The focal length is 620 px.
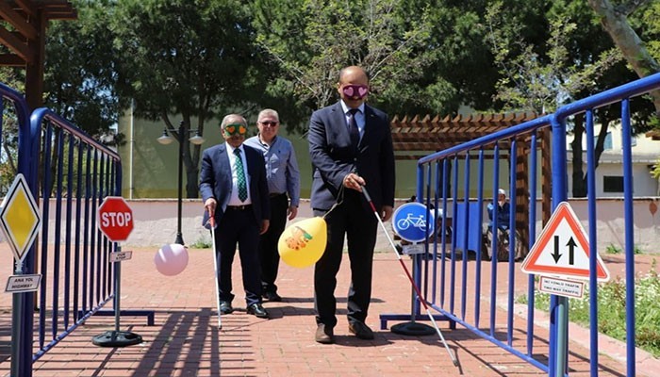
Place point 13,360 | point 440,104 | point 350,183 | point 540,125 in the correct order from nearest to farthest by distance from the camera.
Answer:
1. point 13,360
2. point 540,125
3. point 350,183
4. point 440,104

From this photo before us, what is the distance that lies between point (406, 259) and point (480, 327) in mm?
7341

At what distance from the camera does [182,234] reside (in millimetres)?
16750

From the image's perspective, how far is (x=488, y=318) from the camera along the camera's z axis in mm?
5441

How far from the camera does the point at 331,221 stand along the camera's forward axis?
177 inches

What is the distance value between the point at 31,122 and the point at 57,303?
1.34 m

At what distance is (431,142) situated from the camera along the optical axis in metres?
13.5

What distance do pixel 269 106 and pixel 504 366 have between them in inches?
851

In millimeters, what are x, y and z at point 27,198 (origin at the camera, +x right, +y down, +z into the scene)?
(-1381, 45, 2816)

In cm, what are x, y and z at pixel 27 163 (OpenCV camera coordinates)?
(-142, -12, 290)

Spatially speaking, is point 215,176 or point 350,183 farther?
point 215,176

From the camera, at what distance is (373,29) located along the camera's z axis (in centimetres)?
1864

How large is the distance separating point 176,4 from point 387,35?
1074cm

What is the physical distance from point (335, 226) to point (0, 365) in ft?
7.54

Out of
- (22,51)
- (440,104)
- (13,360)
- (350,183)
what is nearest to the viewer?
(13,360)

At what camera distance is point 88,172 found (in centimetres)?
456

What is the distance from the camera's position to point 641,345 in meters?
4.34

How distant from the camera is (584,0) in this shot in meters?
23.8

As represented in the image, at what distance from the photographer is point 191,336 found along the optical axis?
184 inches

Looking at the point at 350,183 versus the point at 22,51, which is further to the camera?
the point at 22,51

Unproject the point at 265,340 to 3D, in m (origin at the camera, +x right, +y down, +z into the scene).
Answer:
(-0.48, 1.13, 4.58)

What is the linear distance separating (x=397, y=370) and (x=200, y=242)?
13246 mm
